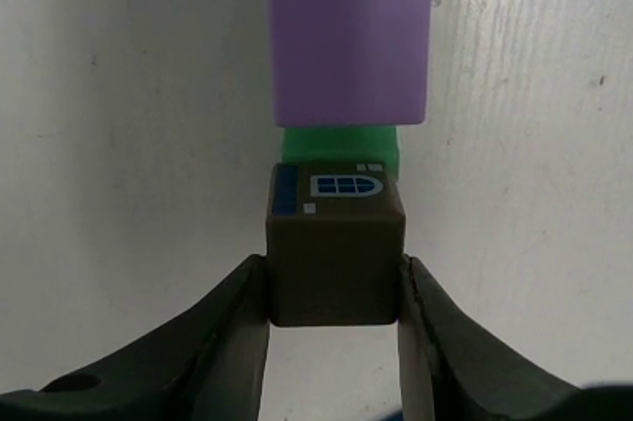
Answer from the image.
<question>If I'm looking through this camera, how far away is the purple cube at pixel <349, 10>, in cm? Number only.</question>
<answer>10.9</answer>
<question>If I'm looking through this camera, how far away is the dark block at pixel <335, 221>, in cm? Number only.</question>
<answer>12.9</answer>
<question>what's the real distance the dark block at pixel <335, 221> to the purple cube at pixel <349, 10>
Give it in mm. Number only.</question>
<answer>43</answer>
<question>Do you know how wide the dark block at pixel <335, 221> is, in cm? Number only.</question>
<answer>2.9</answer>
